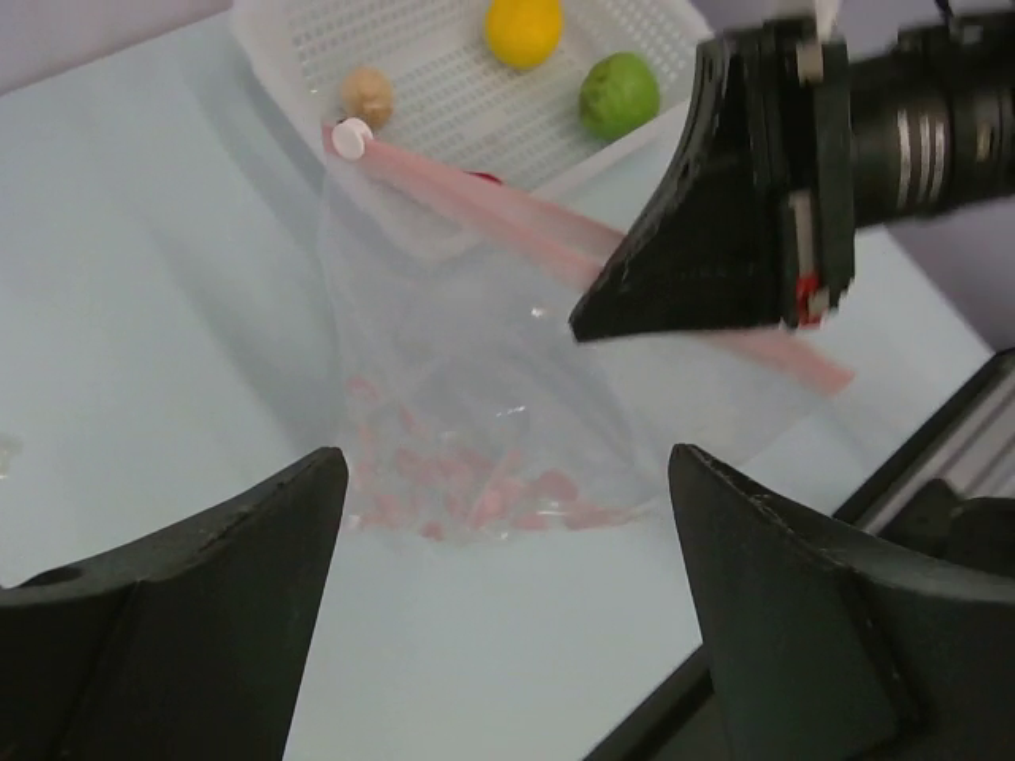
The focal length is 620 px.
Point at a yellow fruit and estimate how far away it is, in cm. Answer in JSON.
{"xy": [524, 29], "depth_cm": 56.2}
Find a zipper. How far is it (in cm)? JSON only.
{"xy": [524, 222], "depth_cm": 25.9}
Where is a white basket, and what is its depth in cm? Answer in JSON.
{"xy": [444, 80], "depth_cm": 58.2}
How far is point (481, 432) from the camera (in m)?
0.491
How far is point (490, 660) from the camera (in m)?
0.447
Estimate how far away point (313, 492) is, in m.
0.125
